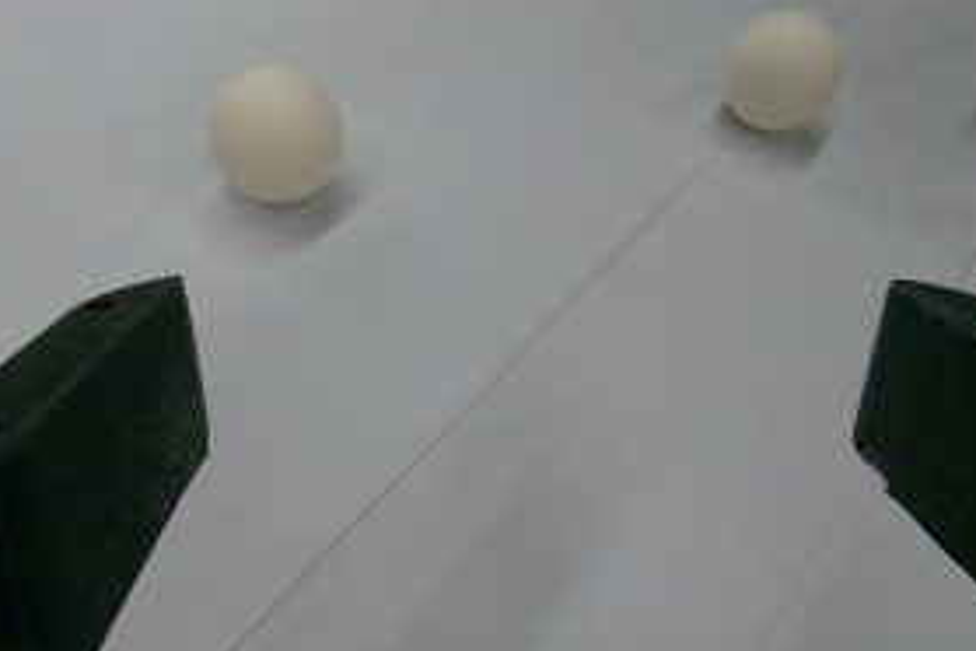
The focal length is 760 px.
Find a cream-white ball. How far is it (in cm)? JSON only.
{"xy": [274, 120], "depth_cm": 21.6}
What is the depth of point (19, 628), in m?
0.067
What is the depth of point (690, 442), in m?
0.203
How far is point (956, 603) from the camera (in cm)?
18.4
